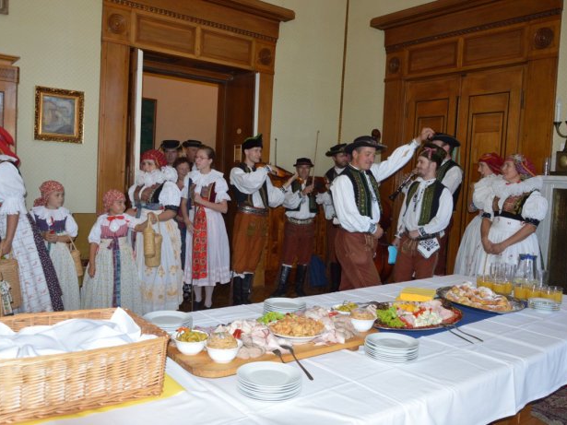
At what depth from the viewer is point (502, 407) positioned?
1.64 m

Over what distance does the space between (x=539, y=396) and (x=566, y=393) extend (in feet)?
6.06

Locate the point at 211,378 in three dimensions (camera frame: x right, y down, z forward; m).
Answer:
(-0.21, 0.49, 1.46)

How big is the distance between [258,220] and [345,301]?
2.87m

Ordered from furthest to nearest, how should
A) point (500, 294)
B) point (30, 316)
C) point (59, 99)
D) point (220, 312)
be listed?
point (59, 99), point (500, 294), point (220, 312), point (30, 316)

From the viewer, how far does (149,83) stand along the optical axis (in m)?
9.27

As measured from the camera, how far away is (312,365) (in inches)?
63.1

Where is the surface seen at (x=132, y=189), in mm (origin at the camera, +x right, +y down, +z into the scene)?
(-1467, -224, 4822)

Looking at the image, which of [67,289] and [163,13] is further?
[163,13]

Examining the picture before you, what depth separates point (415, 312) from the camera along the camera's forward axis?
2.09 meters

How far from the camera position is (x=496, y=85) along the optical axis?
224 inches

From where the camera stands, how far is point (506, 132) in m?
5.59

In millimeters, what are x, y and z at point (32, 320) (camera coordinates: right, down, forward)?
(-737, 317, 1458)

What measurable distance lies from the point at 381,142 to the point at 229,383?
19.1ft

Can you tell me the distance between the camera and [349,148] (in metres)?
3.82

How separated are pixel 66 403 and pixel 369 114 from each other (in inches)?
253

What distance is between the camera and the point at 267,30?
651 cm

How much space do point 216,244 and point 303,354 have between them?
348 cm

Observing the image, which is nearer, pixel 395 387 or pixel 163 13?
pixel 395 387

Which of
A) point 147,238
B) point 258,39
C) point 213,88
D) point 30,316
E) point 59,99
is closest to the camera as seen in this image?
point 30,316

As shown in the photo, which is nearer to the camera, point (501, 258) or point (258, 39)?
point (501, 258)

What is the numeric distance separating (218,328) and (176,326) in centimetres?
17

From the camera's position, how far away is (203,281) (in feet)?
16.3
